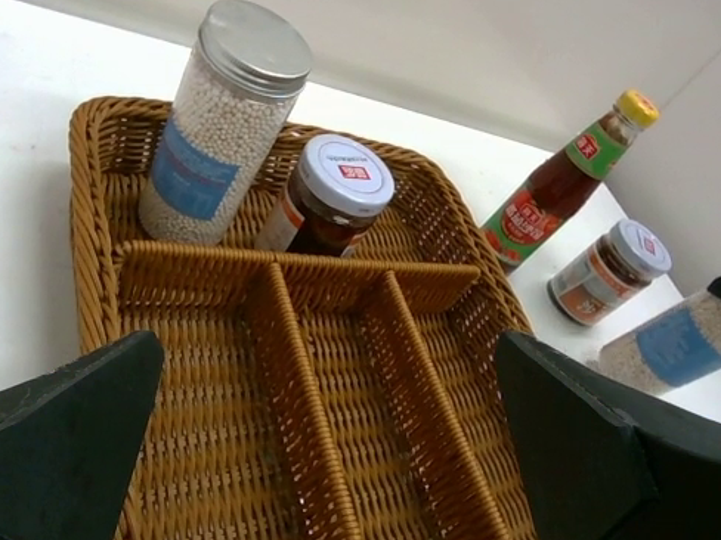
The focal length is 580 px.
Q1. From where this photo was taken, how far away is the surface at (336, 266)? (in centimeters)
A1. 35.9 cm

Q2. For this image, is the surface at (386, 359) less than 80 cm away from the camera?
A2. yes

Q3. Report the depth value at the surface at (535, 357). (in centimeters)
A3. 12.0 cm

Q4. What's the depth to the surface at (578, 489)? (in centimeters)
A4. 9.8 cm

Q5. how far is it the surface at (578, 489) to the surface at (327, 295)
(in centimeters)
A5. 29.2 cm

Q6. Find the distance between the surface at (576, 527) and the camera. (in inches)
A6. 3.9 in

